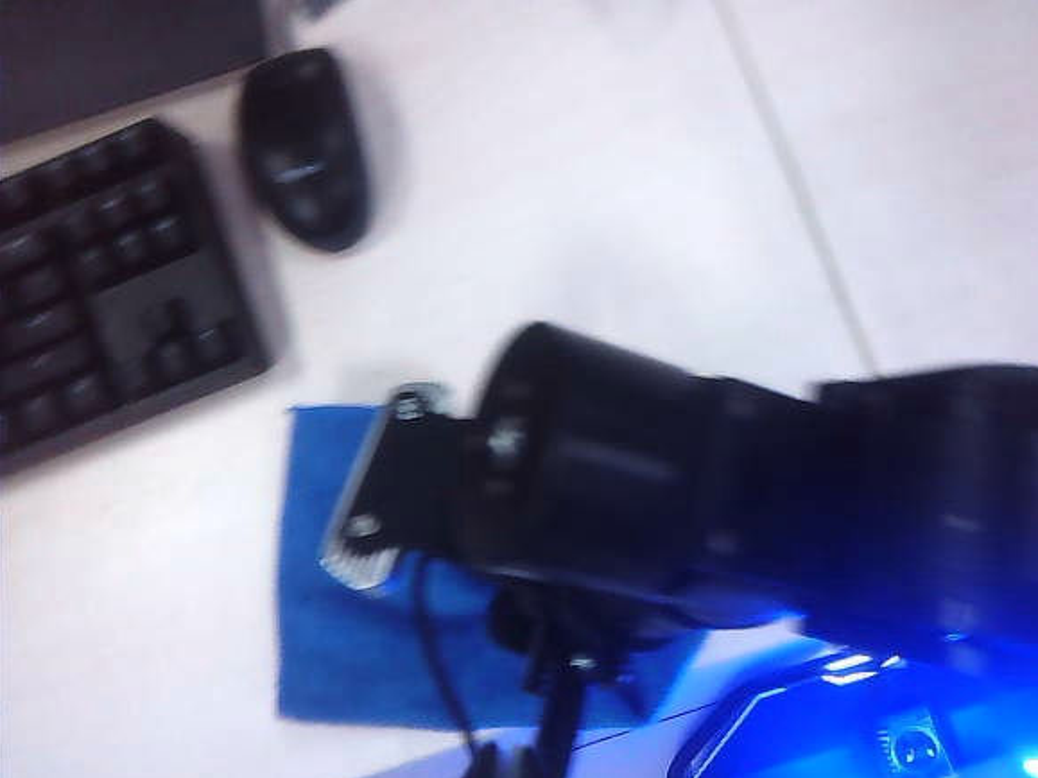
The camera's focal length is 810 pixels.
Relative to the black mouse at x=303, y=155, the black keyboard at x=124, y=311 is on the left in the image.
Measured against the black keyboard at x=124, y=311, the bright blue rag at x=354, y=669 falls to the right in the image.
The way the black keyboard at x=124, y=311 must go, vertically in the frame, to land at the black mouse at x=303, y=155 is up.
